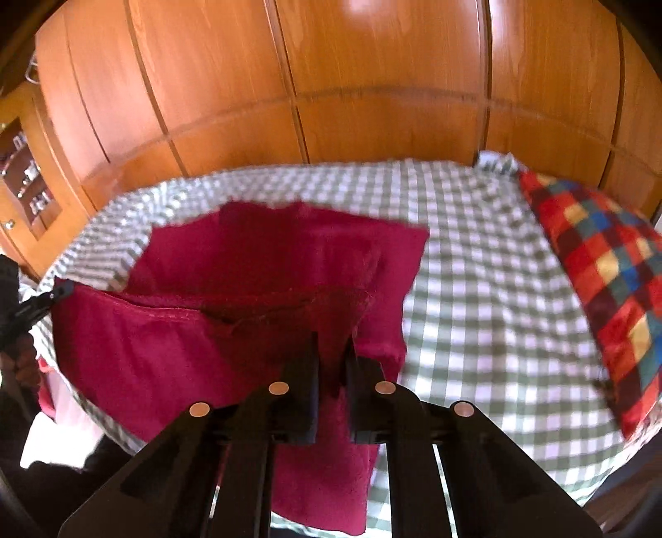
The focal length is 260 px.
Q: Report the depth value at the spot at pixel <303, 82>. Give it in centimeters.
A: 39.7
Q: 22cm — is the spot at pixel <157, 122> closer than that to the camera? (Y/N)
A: N.
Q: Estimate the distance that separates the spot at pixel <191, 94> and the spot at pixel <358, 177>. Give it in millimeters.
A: 463
